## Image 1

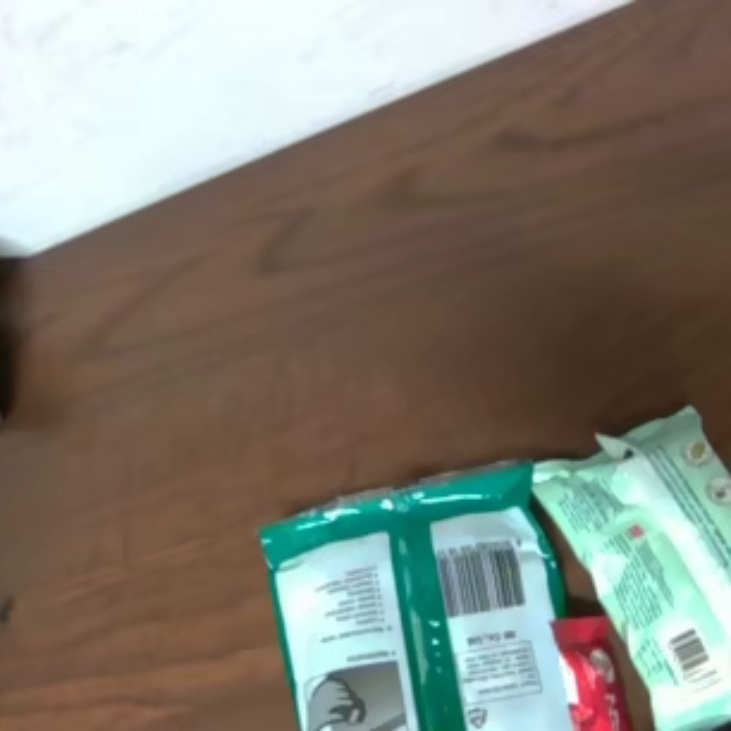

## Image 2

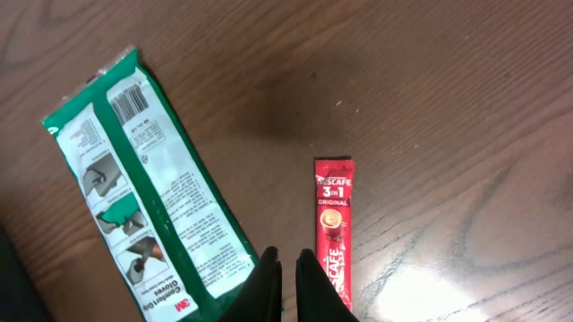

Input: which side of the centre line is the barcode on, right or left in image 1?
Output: Right
